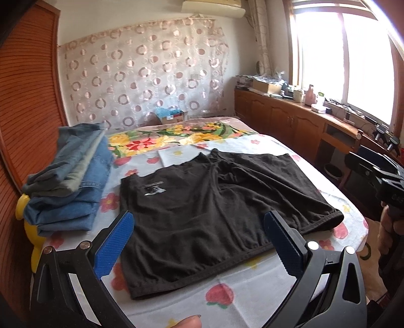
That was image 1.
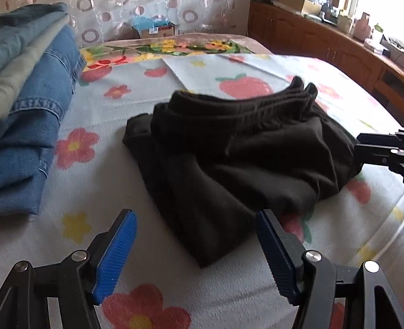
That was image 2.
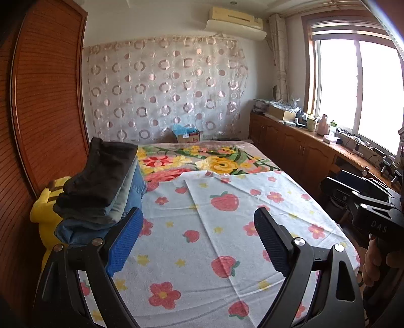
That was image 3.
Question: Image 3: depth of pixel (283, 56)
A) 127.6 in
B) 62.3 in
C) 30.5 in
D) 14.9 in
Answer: B) 62.3 in

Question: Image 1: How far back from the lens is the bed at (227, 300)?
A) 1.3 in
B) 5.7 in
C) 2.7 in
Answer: B) 5.7 in

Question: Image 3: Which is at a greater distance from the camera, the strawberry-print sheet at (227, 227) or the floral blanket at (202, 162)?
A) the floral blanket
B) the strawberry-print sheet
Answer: A) the floral blanket

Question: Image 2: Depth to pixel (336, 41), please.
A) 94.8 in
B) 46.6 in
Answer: B) 46.6 in

